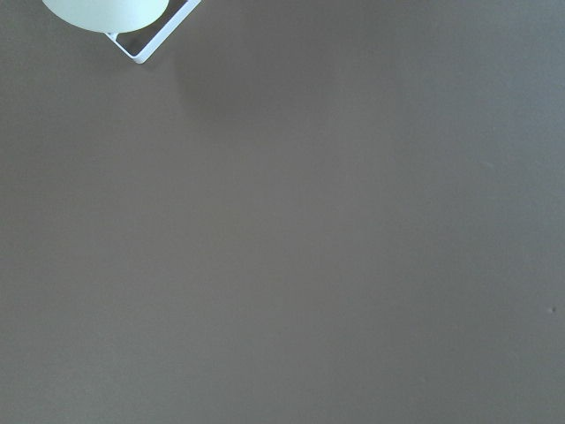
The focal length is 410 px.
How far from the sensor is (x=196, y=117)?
13.29 inches

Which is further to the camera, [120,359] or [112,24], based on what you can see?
[120,359]

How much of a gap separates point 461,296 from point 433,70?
19.2 cm

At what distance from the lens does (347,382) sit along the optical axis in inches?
13.83

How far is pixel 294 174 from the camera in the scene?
34.2 centimetres

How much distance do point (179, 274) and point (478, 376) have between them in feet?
0.89

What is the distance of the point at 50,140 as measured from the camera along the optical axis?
1.102ft

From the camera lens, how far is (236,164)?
340mm

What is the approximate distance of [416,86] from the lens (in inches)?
13.40

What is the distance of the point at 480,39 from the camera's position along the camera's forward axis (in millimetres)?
340

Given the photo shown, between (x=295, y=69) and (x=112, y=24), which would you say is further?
(x=295, y=69)

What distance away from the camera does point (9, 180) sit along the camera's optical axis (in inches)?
13.26

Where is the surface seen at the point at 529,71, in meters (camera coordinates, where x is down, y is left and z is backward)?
(-0.119, -0.206, -0.342)

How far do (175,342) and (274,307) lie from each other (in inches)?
3.50

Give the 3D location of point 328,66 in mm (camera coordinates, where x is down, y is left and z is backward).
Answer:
(-122, -38, -338)

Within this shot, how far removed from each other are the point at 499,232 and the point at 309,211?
0.533 feet

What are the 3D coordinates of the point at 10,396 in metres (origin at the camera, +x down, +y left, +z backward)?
(0.154, 0.231, -0.345)

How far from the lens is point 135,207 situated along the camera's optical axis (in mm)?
340

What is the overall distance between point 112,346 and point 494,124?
0.37 m

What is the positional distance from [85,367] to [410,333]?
277 millimetres

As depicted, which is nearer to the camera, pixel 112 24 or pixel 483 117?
pixel 112 24
